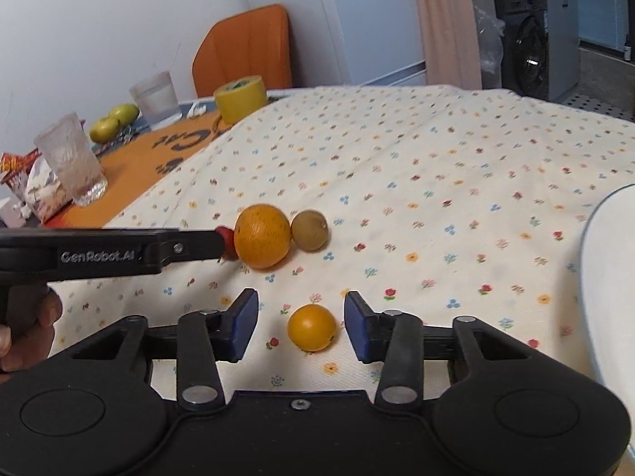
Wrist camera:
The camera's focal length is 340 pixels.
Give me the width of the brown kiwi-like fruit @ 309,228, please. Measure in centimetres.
2.4 cm.
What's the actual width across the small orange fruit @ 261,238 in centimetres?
3.8 cm.
